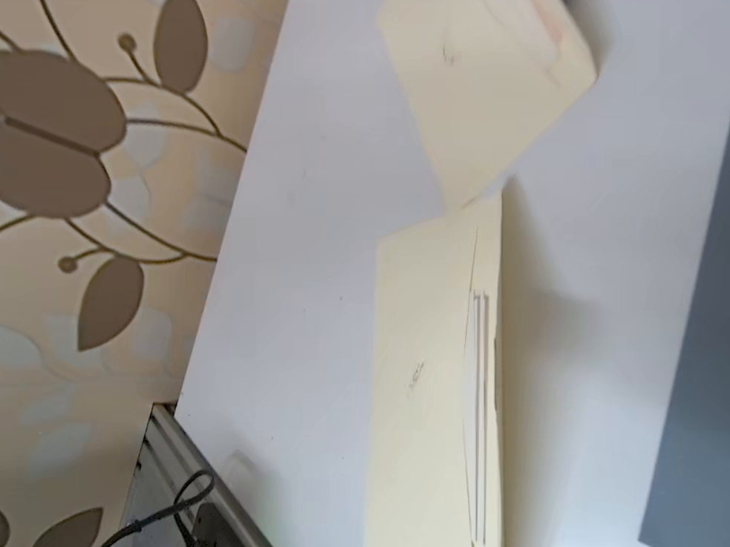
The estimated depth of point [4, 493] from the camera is 58.6 cm.
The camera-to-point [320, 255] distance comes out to 43.4 cm.
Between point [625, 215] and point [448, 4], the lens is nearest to point [625, 215].
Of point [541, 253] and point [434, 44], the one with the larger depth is point [434, 44].
